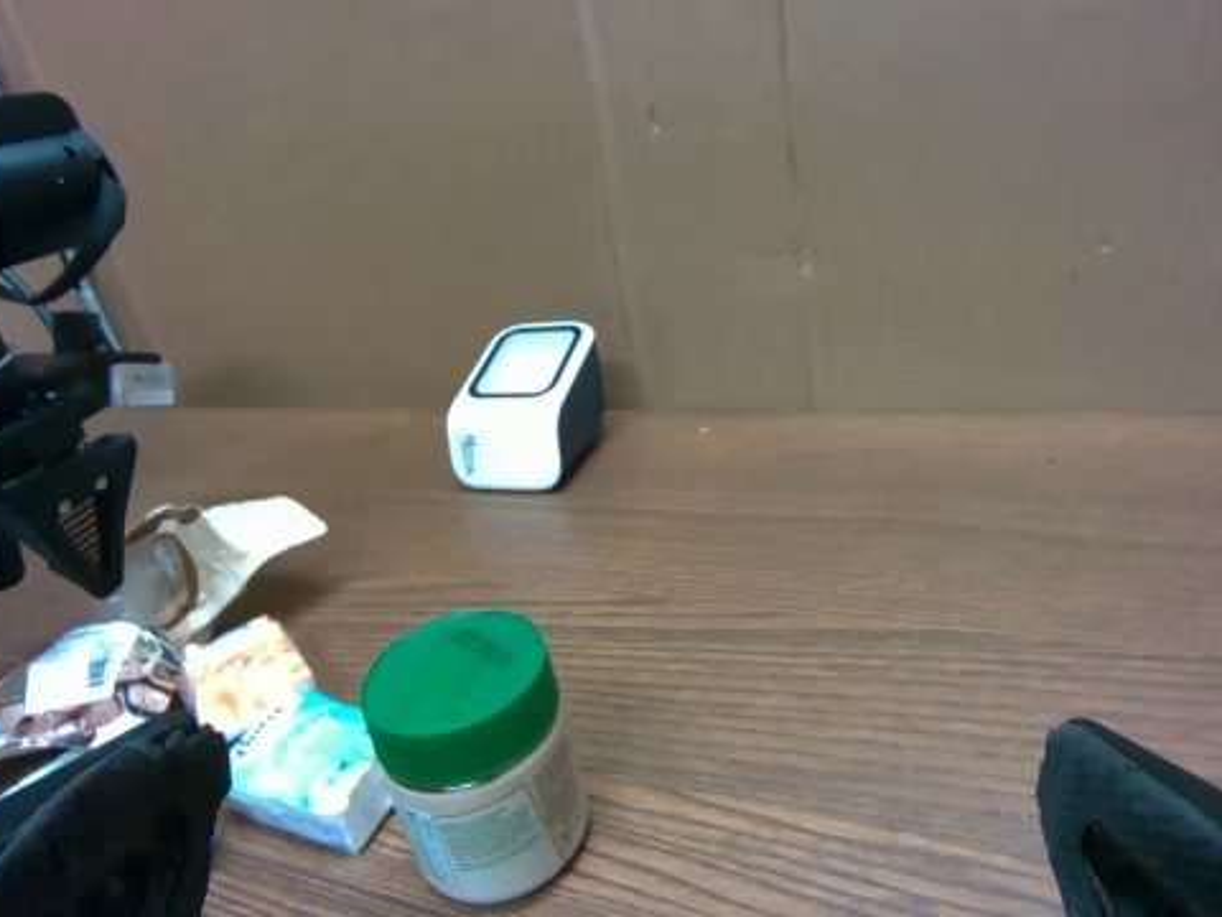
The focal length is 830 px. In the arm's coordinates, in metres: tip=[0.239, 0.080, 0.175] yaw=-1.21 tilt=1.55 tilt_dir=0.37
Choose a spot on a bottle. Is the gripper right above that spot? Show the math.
Bottle: at (459, 691)
Going straight down, the gripper lands: below the image
Error right in the image ≈ -0.080 m
Error up in the image ≈ 0.142 m
Image right, in the arm's axes = (cos(yaw), sin(yaw)) = (cos(-1.21), sin(-1.21)) = (0.353, -0.936)
Image up, in the arm's axes = (-sin(yaw), cos(yaw)) = (0.936, 0.353)
Move = error right * image right + error up * image up = -0.080 * (0.353, -0.936) + 0.142 * (0.936, 0.353) = (0.105, 0.125) m
Target = tip + move = (0.239, 0.080) + (0.105, 0.125) = (0.344, 0.205) m
Length of the move = sqrt(0.105^2 + 0.125^2) = 0.163 m
Lined up (within 0.02 m)? 0.163 >= 0.02, so no
